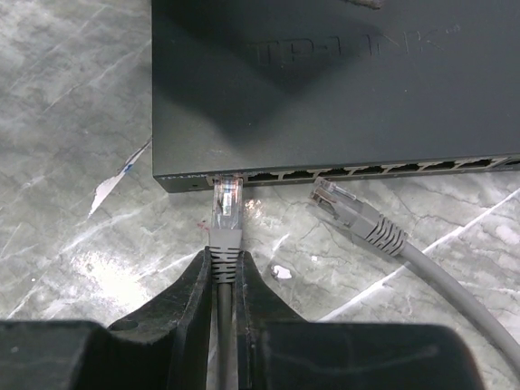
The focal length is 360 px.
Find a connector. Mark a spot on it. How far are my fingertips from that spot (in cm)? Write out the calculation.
Where the fingertips would meet: at (224, 260), depth ≈ 14.9 cm
Connector: at (351, 213), depth ≈ 14.1 cm
Ahead = object depth - fingertip depth = 14.1 - 14.9 = -0.8 cm
Right of the fingertips ≈ 5.1 cm
Down from the fingertips ≈ -1.9 cm
Distance = sqrt(ahead^2 + right^2 + down^2) = sqrt((-0.8)^2 + 5.1^2 + (-1.9)^2) = 5.5 cm
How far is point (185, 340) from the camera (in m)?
0.06
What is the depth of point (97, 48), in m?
0.18
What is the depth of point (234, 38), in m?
0.14
